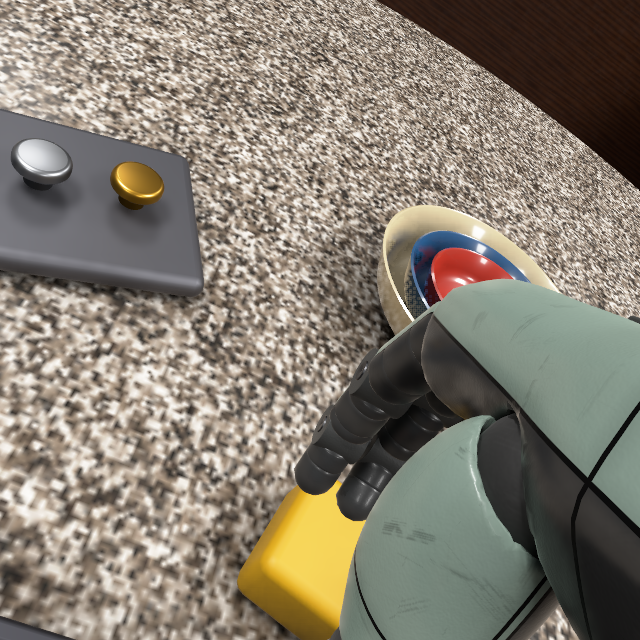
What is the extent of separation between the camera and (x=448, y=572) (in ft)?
0.278

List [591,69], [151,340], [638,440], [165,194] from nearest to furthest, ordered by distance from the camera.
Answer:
1. [638,440]
2. [151,340]
3. [165,194]
4. [591,69]

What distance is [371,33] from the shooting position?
2.911 feet

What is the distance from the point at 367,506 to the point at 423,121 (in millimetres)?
685

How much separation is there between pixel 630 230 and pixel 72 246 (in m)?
0.827

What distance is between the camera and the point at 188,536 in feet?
1.062

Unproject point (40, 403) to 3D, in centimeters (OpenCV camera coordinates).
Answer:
(-15.1, 4.5, 32.8)

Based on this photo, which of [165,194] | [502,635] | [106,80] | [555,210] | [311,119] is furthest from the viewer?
[555,210]

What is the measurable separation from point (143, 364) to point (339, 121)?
0.417 meters

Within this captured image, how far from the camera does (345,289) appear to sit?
509 mm

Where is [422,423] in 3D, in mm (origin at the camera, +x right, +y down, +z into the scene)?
(32, 32, 189)

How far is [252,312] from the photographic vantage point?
44.3 cm

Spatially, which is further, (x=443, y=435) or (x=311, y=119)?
(x=311, y=119)

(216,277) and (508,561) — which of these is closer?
(508,561)

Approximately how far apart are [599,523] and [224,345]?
0.362 metres

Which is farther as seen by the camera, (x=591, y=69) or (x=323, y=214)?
(x=591, y=69)

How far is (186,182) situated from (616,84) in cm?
337.3

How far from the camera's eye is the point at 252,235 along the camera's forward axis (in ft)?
1.620

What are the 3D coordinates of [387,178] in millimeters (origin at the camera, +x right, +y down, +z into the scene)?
(73, -153, 655)

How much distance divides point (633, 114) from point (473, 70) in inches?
109.06

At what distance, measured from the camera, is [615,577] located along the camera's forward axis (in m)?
0.061

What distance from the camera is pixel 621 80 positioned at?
3161 mm

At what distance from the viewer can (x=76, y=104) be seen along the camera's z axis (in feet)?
1.595
